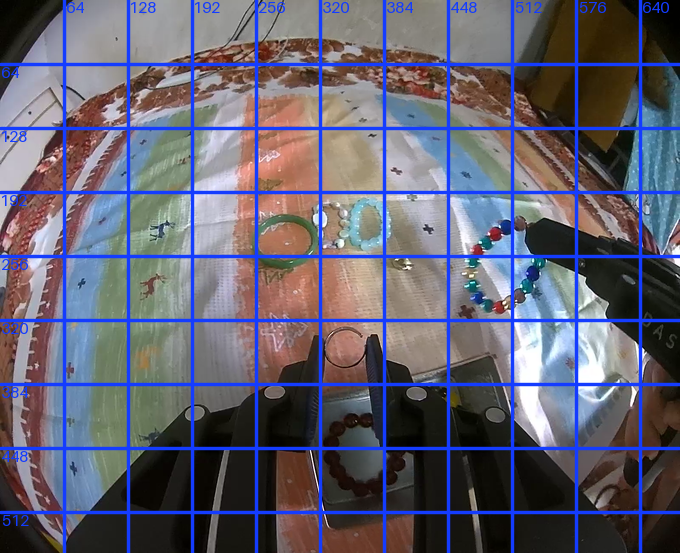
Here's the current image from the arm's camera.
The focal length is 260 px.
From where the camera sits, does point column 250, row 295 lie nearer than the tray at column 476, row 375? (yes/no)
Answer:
no
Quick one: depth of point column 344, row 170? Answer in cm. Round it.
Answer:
35
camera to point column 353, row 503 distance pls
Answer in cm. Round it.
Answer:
15
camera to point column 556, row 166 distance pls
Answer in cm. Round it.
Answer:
57
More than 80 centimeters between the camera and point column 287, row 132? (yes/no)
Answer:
no
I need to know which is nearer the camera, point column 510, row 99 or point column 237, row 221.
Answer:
point column 237, row 221
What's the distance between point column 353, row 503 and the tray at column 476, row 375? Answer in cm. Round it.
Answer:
15
